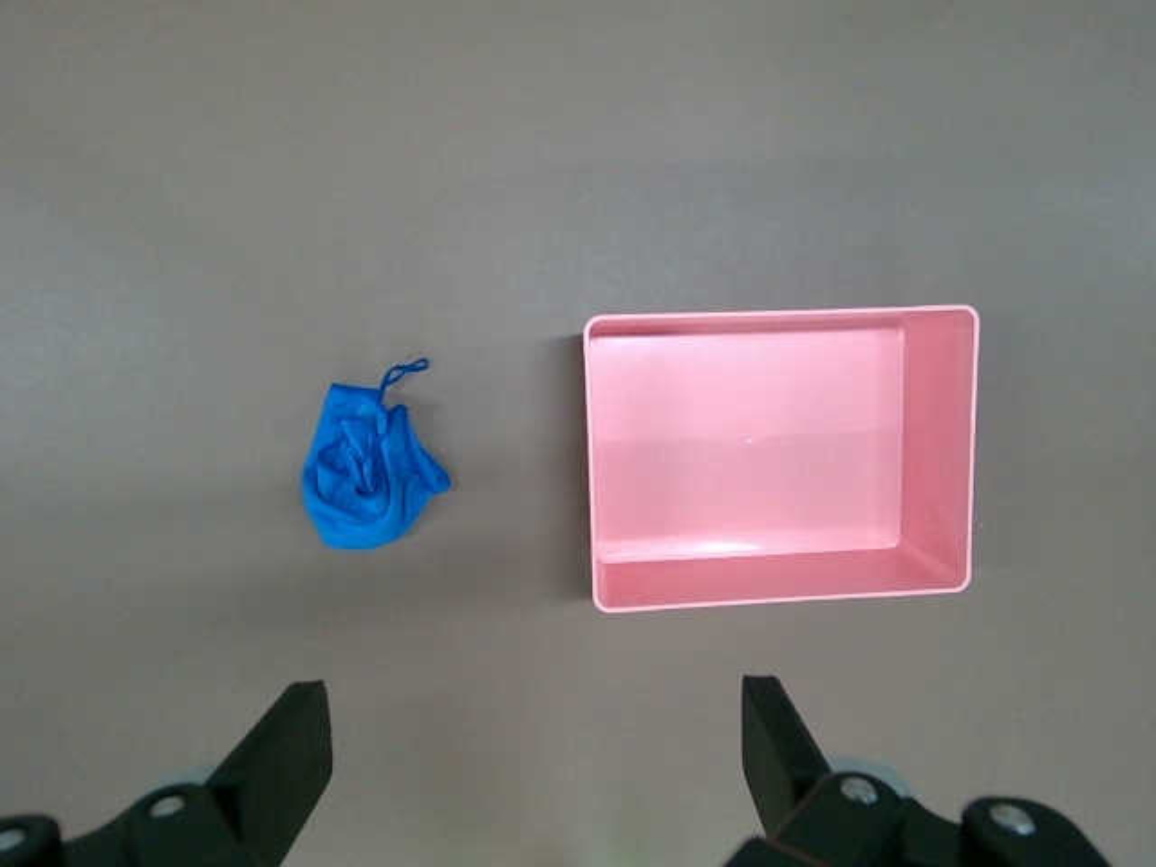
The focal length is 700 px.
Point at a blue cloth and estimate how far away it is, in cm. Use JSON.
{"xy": [371, 477], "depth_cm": 61.7}
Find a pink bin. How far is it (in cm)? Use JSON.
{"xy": [784, 456], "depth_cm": 66.3}
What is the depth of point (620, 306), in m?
0.640
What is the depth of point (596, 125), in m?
0.620
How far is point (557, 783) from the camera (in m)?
0.696
